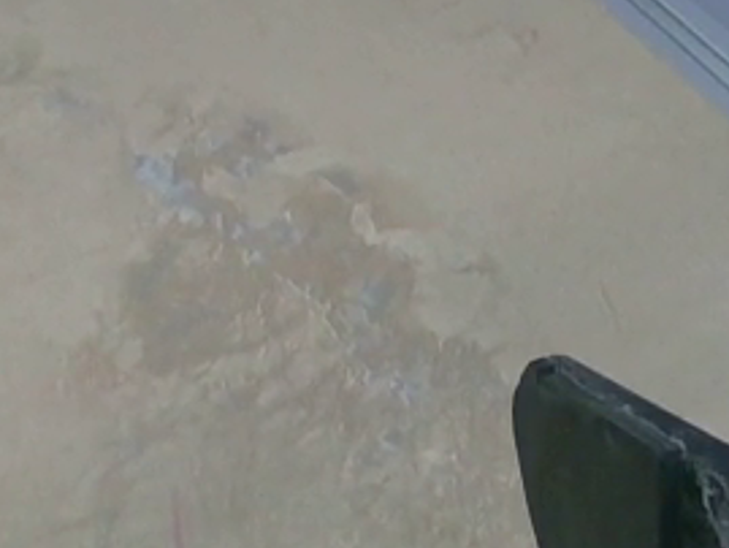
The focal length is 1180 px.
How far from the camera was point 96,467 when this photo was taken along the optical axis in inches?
10.96

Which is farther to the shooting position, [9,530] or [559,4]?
[559,4]

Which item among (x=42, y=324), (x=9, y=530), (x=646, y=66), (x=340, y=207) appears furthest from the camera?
(x=646, y=66)

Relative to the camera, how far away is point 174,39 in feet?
1.219

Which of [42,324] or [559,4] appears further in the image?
[559,4]

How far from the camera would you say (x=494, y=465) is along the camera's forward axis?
285mm

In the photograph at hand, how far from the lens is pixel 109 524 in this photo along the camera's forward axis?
0.269 metres

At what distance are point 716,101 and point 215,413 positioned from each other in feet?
0.650

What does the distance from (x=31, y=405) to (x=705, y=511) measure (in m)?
0.216

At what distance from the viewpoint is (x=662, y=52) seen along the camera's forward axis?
0.403 meters

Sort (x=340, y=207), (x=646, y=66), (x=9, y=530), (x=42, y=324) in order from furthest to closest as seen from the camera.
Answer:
(x=646, y=66) > (x=340, y=207) > (x=42, y=324) > (x=9, y=530)

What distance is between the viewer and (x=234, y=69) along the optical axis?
14.33 inches

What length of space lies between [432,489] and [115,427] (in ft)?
0.254

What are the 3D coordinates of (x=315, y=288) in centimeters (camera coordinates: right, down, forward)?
(-1.4, 0.4, 31.4)

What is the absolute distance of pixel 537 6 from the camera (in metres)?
0.386

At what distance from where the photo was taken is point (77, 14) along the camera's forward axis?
37.6cm

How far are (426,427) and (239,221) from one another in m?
0.080

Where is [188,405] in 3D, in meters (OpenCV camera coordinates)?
(-0.044, 0.033, 0.290)

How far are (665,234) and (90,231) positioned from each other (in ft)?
0.511

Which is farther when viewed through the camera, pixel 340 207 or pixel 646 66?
pixel 646 66

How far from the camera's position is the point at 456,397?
0.296 m

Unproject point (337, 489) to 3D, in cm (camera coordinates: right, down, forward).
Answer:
(-0.7, 5.0, 27.8)

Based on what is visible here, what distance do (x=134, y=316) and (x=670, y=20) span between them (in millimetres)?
219
